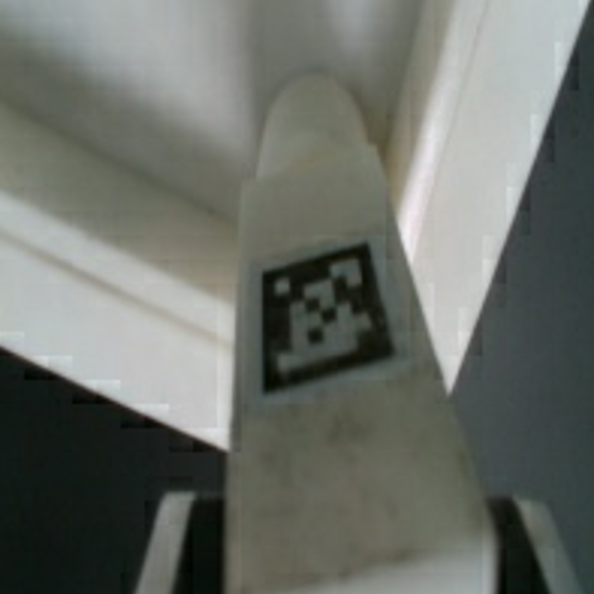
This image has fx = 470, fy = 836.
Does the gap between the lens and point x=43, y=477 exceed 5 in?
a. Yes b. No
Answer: a.
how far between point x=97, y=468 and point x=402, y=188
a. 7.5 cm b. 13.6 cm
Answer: b.
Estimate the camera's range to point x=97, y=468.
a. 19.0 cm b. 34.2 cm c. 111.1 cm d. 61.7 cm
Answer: a.
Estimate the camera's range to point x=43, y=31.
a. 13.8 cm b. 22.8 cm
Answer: a.
